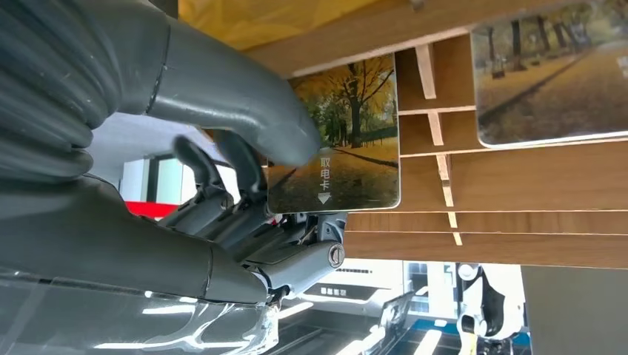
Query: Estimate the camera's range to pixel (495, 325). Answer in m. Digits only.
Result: 1.774
